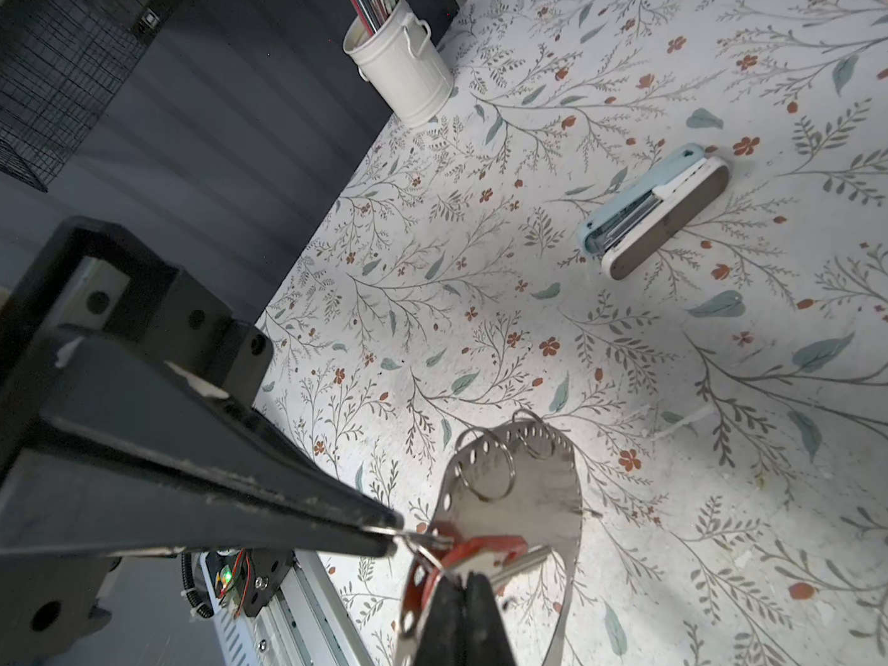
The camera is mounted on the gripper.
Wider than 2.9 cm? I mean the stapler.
Yes
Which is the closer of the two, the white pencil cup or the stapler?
stapler
